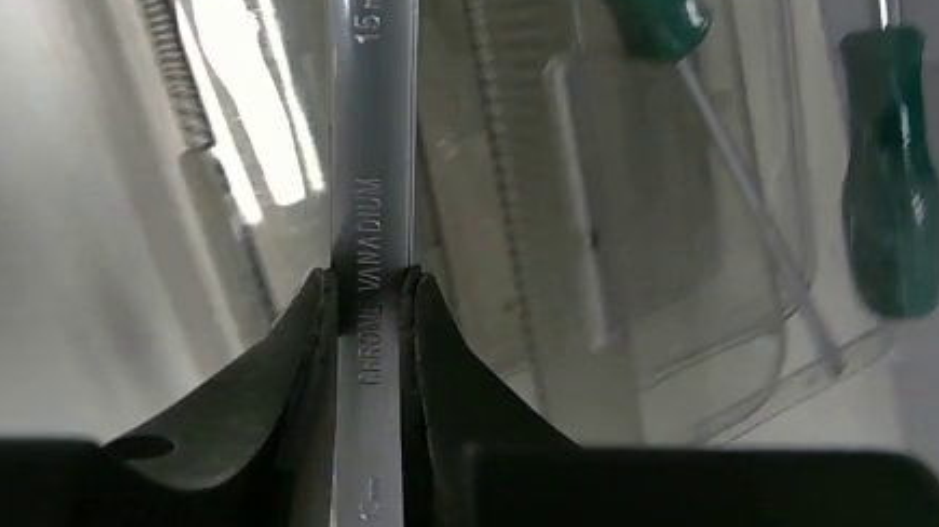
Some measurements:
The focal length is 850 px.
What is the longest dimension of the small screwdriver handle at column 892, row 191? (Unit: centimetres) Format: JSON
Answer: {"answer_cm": 10}
